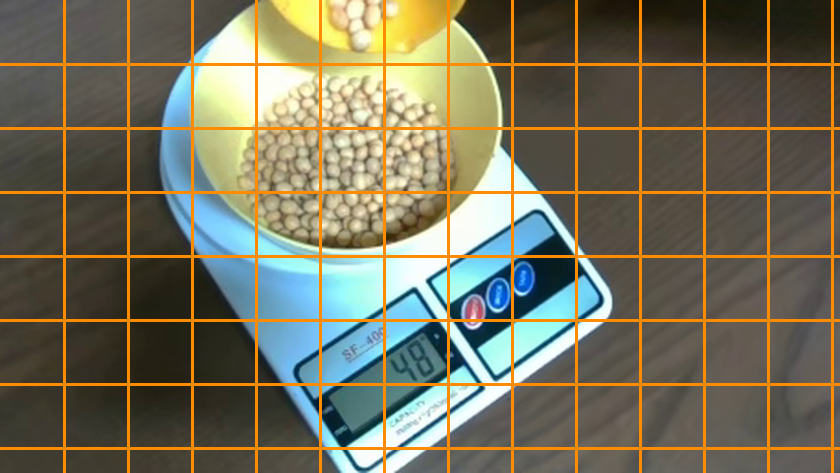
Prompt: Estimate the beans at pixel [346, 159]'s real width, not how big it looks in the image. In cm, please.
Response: 9.4 cm

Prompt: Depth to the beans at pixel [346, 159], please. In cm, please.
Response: 25.9 cm

